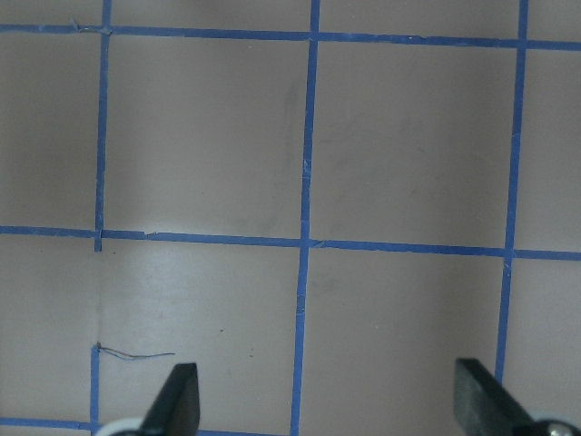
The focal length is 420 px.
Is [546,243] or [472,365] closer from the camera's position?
[472,365]

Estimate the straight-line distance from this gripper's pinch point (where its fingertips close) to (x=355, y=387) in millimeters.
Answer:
382

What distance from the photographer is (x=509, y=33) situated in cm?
47.9

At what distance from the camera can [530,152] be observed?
0.486 meters

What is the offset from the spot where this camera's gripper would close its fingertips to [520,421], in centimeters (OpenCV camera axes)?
(4.8, -0.5, -5.1)

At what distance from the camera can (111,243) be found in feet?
1.663

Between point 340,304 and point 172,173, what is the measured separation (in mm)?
254

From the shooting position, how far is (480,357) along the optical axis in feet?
1.644

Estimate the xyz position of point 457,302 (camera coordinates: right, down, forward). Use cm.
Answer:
(19.5, 10.0, 49.8)

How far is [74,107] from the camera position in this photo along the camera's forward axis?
1.636ft

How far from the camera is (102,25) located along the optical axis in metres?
0.493

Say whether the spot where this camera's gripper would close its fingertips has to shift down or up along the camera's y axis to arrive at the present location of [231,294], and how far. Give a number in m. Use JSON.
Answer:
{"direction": "down", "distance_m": 0.034}

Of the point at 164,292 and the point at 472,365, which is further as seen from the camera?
the point at 164,292

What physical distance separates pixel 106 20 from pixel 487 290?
1.796 ft

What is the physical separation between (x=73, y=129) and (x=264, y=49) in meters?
0.245

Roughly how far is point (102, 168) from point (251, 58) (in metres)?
0.219

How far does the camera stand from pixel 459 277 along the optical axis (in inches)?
19.55

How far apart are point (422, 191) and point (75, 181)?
0.411 m

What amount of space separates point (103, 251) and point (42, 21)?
0.281 metres

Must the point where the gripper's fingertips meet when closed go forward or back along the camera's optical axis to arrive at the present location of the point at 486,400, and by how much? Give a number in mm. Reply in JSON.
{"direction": "back", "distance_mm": 39}

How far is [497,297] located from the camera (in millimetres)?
496

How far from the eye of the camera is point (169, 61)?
492mm

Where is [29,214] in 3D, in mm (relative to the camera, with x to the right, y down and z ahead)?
(-317, -4, 508)

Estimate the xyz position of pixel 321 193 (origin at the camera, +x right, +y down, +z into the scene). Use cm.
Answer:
(3.5, -2.8, 49.6)

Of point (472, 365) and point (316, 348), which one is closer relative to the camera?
point (472, 365)
